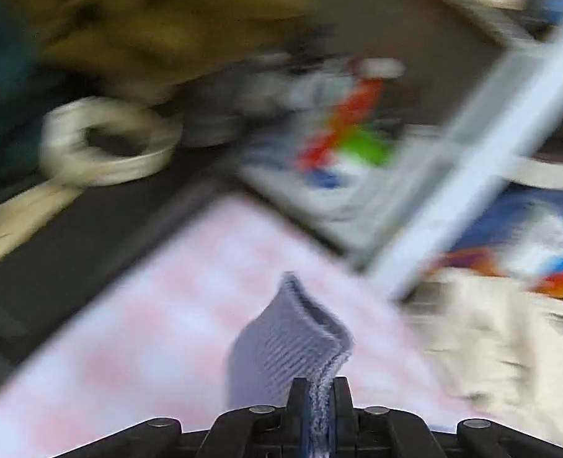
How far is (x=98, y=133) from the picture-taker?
318mm

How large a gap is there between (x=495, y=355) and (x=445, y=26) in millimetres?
452

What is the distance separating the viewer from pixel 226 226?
0.421m

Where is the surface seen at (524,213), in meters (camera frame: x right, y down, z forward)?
(0.270, -0.022, 0.469)

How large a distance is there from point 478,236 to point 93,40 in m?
0.433

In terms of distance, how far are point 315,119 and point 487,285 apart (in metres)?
0.293

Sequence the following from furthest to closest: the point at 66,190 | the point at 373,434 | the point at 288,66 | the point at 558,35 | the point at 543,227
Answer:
the point at 288,66
the point at 543,227
the point at 558,35
the point at 66,190
the point at 373,434

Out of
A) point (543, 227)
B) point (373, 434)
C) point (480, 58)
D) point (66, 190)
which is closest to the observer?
point (373, 434)

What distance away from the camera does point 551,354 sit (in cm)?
43.5

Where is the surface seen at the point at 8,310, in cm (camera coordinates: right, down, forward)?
(-15.5, 4.1, 22.5)

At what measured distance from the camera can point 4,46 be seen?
255 millimetres

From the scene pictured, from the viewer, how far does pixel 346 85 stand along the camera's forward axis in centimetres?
56.4

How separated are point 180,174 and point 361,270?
0.761 ft

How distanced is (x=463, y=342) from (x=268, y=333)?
1.022 feet

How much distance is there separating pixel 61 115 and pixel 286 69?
0.366 meters

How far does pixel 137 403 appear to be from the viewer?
0.763 feet

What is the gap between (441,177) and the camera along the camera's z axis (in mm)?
441

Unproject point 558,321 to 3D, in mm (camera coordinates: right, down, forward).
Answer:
(327, 104, 469)

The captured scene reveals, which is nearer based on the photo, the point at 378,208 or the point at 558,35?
the point at 558,35

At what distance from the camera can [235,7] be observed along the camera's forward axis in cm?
33.9

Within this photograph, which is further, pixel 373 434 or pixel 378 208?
pixel 378 208

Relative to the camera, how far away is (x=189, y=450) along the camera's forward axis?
3.37 inches

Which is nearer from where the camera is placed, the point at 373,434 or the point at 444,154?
the point at 373,434
